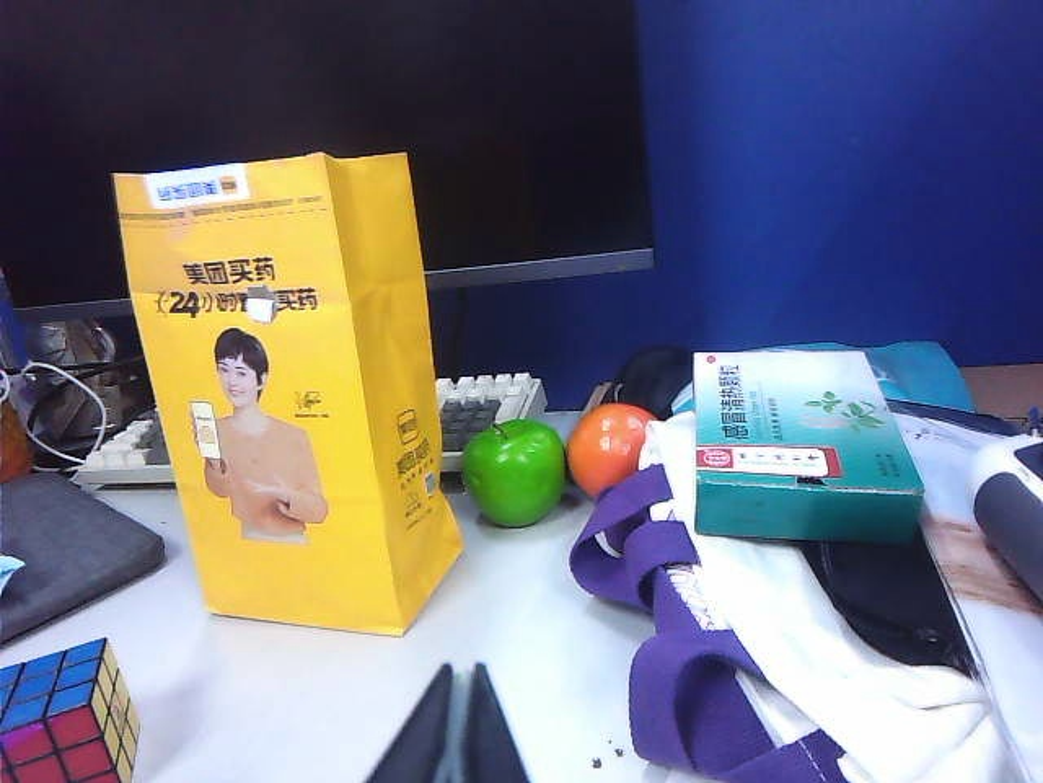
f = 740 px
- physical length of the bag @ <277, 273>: 27.6 cm
